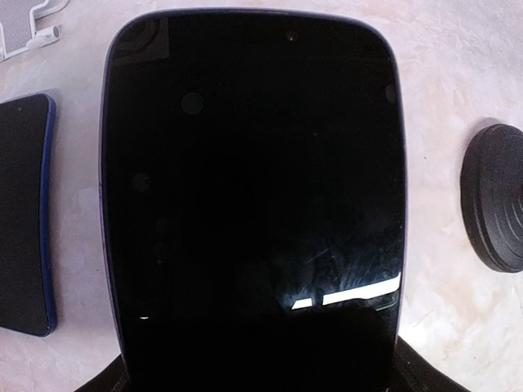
Operator: Is the phone near (28,312) less than 100 mm from where the fingers end?
Robot: no
